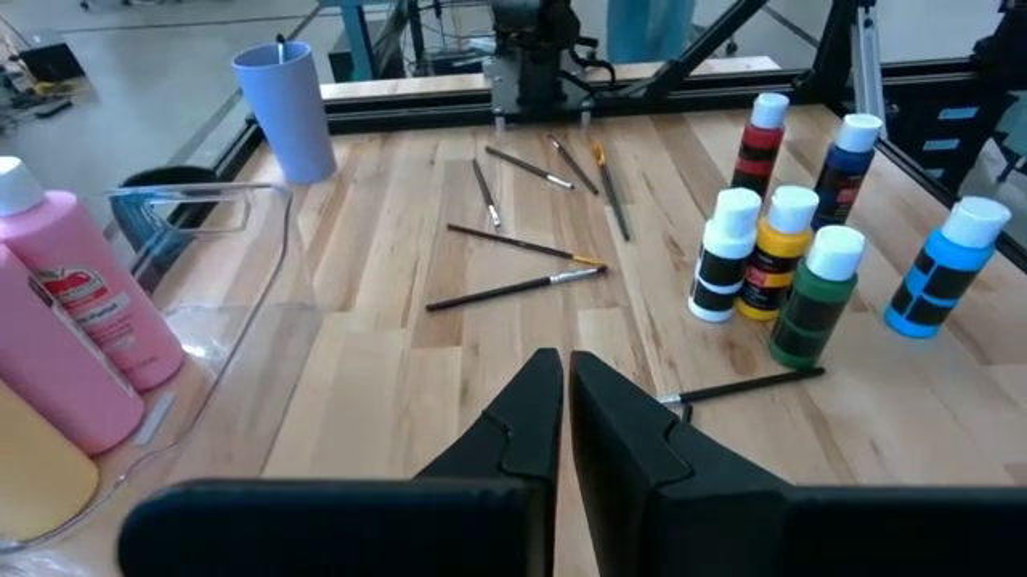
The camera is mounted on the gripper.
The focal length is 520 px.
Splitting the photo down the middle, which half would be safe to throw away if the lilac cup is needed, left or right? right
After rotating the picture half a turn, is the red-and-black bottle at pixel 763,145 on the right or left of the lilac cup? left
